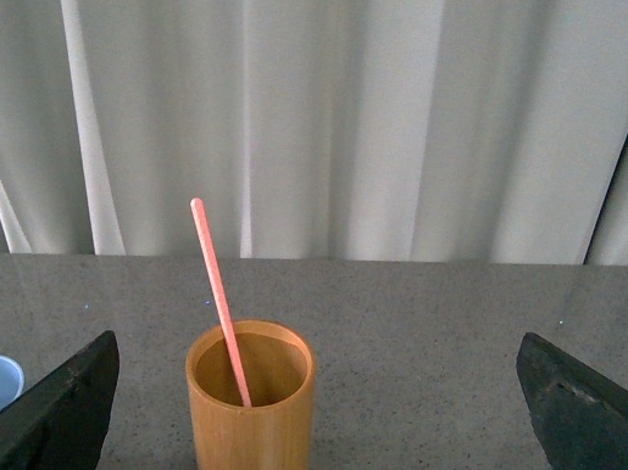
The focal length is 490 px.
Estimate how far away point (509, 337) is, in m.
0.52
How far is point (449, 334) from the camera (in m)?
0.52
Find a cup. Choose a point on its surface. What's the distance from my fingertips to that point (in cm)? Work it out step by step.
Where the fingertips would meet: at (307, 345), depth ~ 10.0 cm
Cup: at (250, 449), depth ~ 29.0 cm
Forward = object depth - fingertip depth = 29.0 - 10.0 = 19.0 cm
Right of the fingertips ~ -1.9 cm
Down from the fingertips ~ 10.6 cm
Straight-line distance = sqrt(forward**2 + right**2 + down**2) = sqrt(19.0**2 + (-1.9)**2 + 10.6**2) = 21.8 cm
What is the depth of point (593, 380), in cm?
8.2
